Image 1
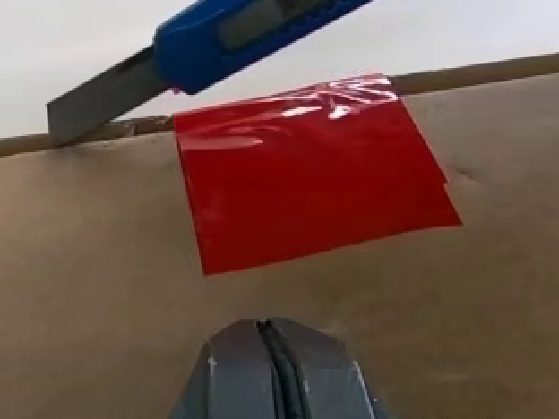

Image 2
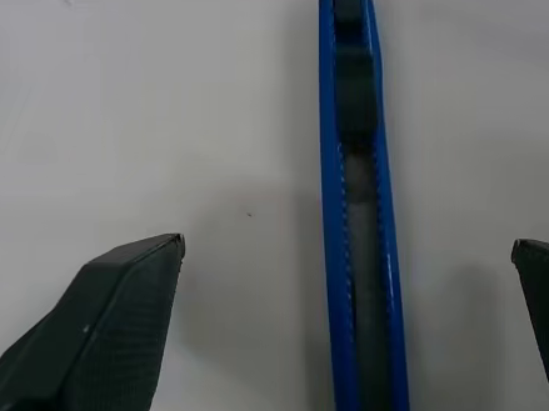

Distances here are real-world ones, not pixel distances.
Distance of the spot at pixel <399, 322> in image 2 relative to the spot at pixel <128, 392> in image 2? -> 5.3 centimeters.
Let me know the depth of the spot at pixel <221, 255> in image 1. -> 12.3 centimeters.
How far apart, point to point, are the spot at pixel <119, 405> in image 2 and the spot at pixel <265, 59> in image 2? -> 9.4 centimeters.
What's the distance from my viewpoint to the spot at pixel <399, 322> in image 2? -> 9.8 centimeters.
